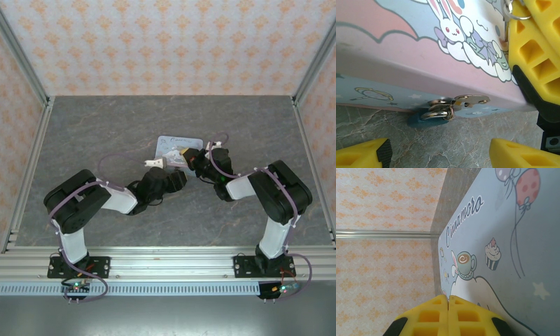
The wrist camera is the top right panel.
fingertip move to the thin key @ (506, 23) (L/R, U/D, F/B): Right: 4 cm, up: 7 cm, forward: 3 cm
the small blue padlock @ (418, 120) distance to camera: 10 cm
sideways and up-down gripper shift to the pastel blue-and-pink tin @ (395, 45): Left: 1 cm, up: 7 cm
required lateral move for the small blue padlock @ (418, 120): Left
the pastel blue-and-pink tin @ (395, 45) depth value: 4 cm
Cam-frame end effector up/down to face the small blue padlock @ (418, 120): Up
